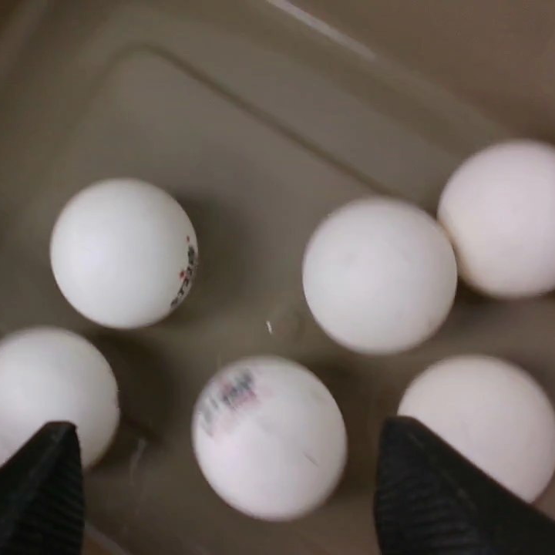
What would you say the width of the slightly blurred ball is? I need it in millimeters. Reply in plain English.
I'd estimate 39 mm.
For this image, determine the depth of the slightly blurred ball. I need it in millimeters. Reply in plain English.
171 mm, roughly.
